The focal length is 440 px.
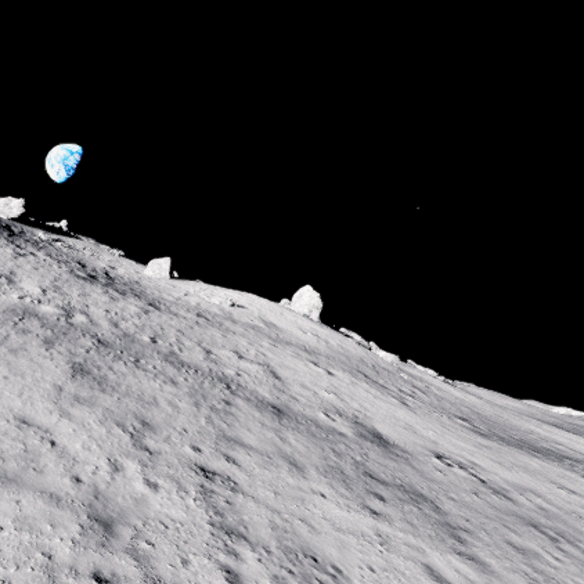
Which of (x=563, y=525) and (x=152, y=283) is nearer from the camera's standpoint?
(x=563, y=525)

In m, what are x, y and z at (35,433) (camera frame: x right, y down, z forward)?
(-5.40, 3.02, 8.80)

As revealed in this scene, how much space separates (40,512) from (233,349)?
16726 millimetres

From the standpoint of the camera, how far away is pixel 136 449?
965cm

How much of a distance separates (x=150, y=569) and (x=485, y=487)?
41.2 feet

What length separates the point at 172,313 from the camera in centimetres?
2791

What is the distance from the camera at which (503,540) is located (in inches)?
441

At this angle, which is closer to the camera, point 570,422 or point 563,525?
point 563,525

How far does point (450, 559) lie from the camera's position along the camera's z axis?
937cm

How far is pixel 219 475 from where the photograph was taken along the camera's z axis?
31.9 ft

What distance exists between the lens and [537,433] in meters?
32.3

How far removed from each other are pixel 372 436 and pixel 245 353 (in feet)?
29.7

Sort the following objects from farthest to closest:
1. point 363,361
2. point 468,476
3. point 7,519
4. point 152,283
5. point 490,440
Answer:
point 152,283 > point 363,361 > point 490,440 > point 468,476 > point 7,519

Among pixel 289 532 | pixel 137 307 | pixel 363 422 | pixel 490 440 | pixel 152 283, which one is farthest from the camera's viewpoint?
pixel 152 283

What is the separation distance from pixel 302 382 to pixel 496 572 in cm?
1254

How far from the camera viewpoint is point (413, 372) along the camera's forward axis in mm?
44724

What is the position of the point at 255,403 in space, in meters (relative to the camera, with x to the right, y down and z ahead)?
(-1.35, 4.15, 15.74)

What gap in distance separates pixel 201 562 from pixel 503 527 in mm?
9343

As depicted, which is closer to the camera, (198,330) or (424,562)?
(424,562)

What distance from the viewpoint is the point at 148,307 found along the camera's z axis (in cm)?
2673

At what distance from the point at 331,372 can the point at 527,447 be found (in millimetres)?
11693

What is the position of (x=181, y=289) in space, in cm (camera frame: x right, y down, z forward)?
(-1019, 8, 4063)

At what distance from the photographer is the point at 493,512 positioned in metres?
12.8
